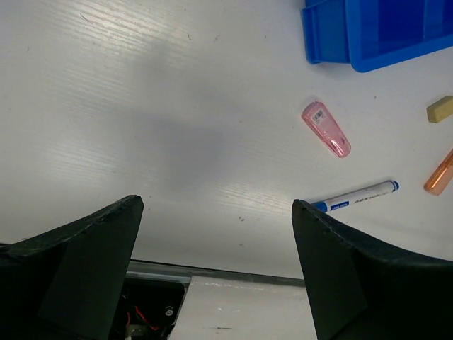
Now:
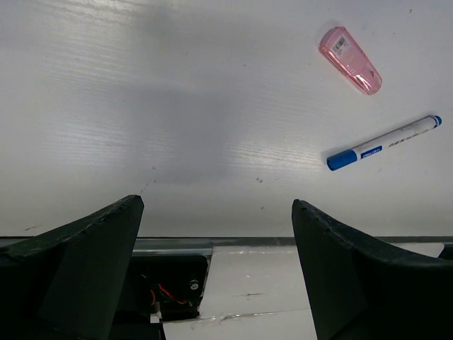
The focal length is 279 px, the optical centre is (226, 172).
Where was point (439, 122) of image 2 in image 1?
[397, 187]
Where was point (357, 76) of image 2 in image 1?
[331, 141]
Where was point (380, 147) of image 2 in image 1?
[347, 202]
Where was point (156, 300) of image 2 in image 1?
[130, 323]
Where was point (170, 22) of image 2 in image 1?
[185, 81]
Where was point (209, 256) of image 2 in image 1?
[187, 284]
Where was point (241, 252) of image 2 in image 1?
[217, 284]
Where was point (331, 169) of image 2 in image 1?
hidden
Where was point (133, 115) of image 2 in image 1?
[141, 149]
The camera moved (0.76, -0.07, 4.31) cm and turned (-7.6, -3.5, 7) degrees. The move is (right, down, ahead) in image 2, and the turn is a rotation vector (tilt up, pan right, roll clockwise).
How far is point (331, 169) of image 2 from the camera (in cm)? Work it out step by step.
In image 1: hidden, so can't triangulate
Depth ≈ 32.6 cm
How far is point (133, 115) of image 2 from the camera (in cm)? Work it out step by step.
In image 1: (141, 149)
Lens distortion: small
Without the rotation = (141, 149) rotated by (7.6, 3.5, -7) degrees = (154, 122)
Disparity in x = 154 − 133 = 21 px
Pixels from centre = 154 − 226 = -72 px
Depth = (focal length × move right − pixels from centre × move ahead) / disparity = (279 × 0.76 − (-72) × 4.31) / 21 = (212.04 − (-310.32)) / 21 = 522.36 / 21 = 24.9 cm
